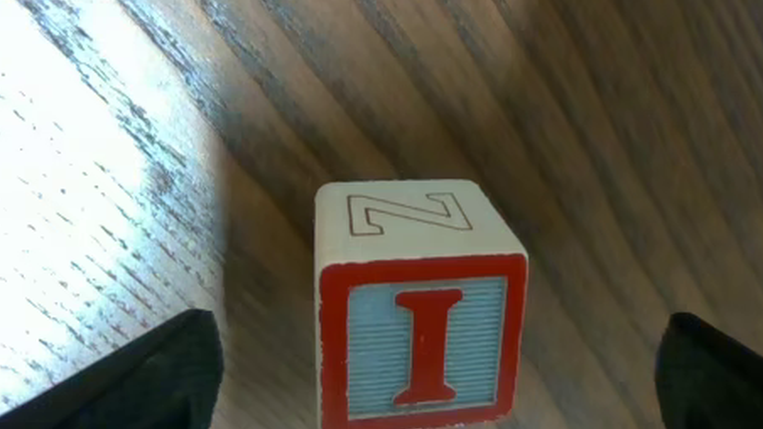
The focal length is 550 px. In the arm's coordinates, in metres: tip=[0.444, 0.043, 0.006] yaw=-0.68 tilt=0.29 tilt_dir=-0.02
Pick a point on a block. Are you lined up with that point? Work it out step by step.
Block: at (421, 257)
Where the gripper would land: (429, 339)
Gap right in the image ≈ -0.004 m
Gap up in the image ≈ 0.022 m
Image right, in the arm's axes = (cos(yaw), sin(yaw)) = (cos(-0.68), sin(-0.68)) = (0.778, -0.629)
Image up, in the arm's axes = (-sin(yaw), cos(yaw)) = (0.629, 0.778)
Move = gap right · image right + gap up · image up = -0.004 · (0.778, -0.629) + 0.022 · (0.629, 0.778) = (0.011, 0.020) m
Goal = tip + move = (0.444, 0.043) + (0.011, 0.020) = (0.455, 0.063) m
Length of the move = √(0.011² + 0.020²) = 0.023 m
Lined up (within 0.02 m)? 0.023 ≥ 0.02, so no
